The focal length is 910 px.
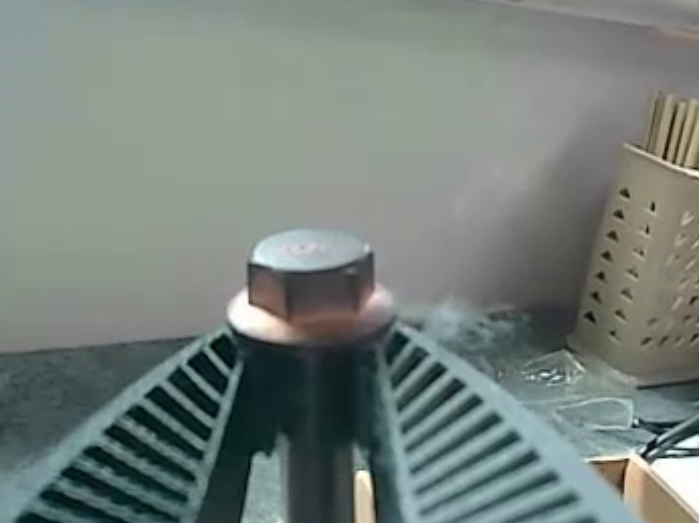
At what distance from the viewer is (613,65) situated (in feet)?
2.186

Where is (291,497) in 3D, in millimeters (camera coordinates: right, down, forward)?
(-7, 30, 120)

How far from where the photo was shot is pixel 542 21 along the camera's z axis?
2.023 feet

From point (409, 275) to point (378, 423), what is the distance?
55.4 centimetres

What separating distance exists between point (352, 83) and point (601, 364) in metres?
0.275

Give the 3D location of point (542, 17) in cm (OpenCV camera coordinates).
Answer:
(13.2, -16.7, 61.5)

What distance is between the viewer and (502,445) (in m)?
0.095

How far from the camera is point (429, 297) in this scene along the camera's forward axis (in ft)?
2.216

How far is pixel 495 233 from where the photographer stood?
2.232ft

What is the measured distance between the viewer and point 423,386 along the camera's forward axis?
0.107 m

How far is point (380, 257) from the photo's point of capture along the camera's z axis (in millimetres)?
634

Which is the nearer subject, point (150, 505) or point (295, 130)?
point (150, 505)

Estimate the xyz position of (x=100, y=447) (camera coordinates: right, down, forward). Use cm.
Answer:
(-2.7, 2.0, 10.0)

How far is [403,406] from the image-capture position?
104 millimetres

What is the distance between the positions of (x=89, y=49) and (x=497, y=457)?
0.431 metres

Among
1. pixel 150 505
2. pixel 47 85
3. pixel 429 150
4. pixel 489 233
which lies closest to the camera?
pixel 150 505

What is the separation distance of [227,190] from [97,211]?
0.079m

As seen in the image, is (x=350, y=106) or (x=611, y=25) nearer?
(x=350, y=106)

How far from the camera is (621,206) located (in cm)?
64.2

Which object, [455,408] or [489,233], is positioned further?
[489,233]

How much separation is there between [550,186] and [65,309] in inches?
14.28

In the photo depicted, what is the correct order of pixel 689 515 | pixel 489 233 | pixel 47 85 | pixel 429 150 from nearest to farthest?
pixel 689 515 < pixel 47 85 < pixel 429 150 < pixel 489 233
